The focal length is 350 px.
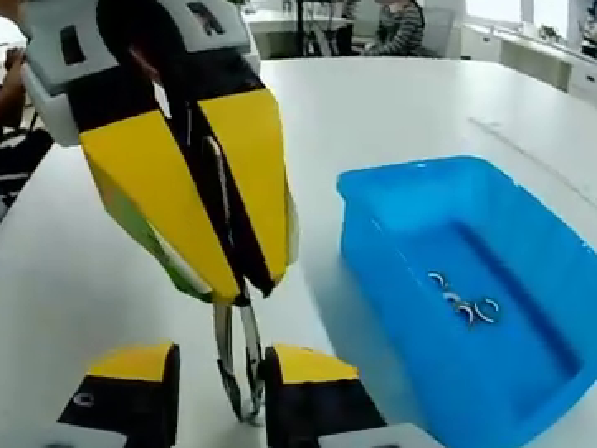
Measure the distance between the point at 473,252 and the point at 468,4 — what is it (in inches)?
209.39

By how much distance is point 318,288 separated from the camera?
19.9cm

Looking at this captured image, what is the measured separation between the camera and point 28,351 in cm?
13.8

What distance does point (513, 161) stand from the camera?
1.137 ft

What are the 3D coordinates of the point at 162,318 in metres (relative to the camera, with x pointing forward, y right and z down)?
(0.173, -0.071, 0.052)

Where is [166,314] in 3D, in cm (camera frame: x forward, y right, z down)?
(17.6, -7.0, 5.1)

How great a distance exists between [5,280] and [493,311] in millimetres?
313

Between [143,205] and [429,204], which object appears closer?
[143,205]

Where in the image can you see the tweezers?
(237, 374)

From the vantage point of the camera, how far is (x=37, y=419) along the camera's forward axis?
0.11m

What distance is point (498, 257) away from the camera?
213 millimetres

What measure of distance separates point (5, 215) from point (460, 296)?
0.36 metres

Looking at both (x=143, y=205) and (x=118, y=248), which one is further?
(x=118, y=248)

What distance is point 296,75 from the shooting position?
24.39 inches

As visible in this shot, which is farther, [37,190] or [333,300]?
[37,190]

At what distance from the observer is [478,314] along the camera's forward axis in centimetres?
17.7

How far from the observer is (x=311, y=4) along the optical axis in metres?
1.91

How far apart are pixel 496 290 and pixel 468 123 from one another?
322 mm
